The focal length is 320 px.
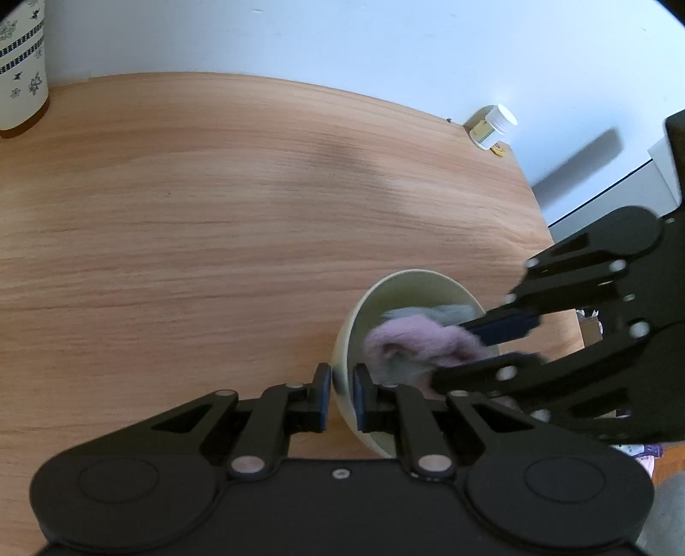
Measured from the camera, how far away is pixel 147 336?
175 millimetres

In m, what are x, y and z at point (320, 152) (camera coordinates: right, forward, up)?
(-0.021, 0.279, 0.132)

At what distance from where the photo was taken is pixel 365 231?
270 mm

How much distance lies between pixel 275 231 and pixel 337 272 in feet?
0.186

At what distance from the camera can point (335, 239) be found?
0.836 feet

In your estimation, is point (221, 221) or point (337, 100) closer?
point (221, 221)

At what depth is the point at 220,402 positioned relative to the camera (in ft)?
0.283

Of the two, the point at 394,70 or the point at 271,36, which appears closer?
the point at 271,36

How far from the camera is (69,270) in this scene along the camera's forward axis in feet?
0.525

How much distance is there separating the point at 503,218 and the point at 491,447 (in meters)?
0.382

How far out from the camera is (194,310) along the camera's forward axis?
19.3 cm

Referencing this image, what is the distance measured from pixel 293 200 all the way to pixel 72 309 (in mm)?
188

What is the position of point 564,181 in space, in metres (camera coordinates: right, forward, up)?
(0.505, 0.569, 0.255)

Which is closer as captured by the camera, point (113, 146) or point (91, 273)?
point (91, 273)

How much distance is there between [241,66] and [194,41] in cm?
6.2

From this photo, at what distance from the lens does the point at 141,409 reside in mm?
159

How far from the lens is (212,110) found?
9.70 inches

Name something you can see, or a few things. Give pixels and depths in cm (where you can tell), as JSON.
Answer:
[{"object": "patterned white canister", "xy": [21, 65]}, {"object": "small white-capped jar", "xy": [492, 125], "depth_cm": 37.4}, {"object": "cloth", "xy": [412, 343]}, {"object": "pale cream bowl", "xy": [412, 287], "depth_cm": 18.2}]
